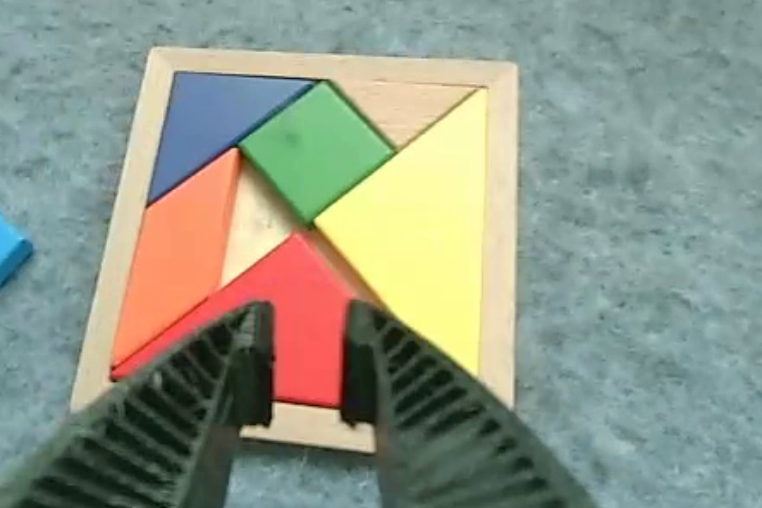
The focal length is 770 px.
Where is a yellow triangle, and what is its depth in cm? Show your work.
Position in the image: (410, 226)
Edge pixels: (318, 226), (482, 232)
Apparent size = √((482 − 318)² + (232 − 226)²) = 164 px
True size ≈ 4.7 cm
Distance = focal length × true size ÷ apparent size = 770 × 4.7 ÷ 164 = 22.1 cm
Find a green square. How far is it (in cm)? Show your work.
Position in the image: (317, 148)
Edge pixels: (273, 185), (357, 113)
Apparent size = √((357 − 273)² + (185 − 113)²) = 111 px
True size ≈ 3.4 cm
Distance = focal length × true size ÷ apparent size = 770 × 3.4 ÷ 111 = 23.6 cm
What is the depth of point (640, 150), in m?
0.233
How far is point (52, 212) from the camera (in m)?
0.248
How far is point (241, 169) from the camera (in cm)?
24.4
